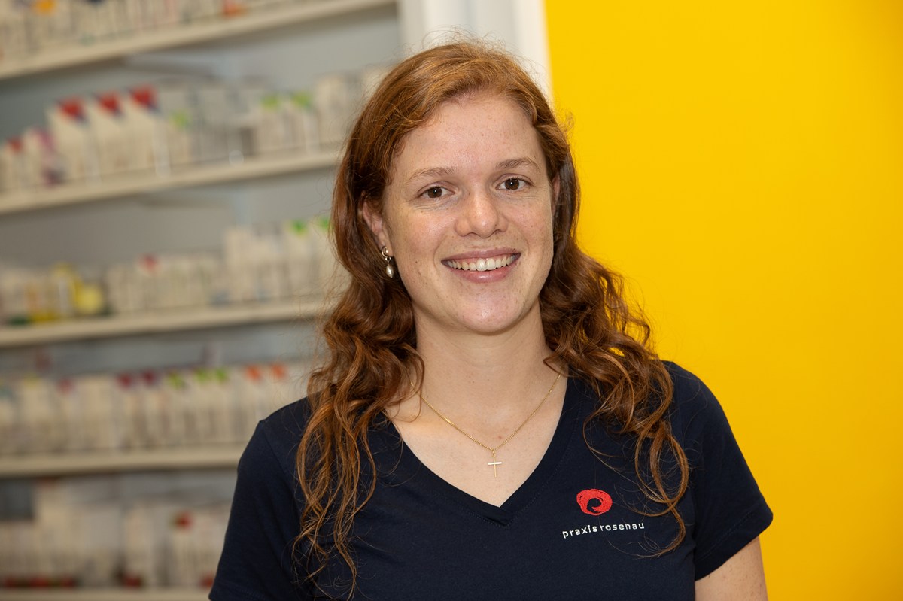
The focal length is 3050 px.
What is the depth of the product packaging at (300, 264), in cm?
437.6
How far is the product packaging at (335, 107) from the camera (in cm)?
431.3
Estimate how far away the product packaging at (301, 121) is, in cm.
435.6
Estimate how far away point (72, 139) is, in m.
4.662
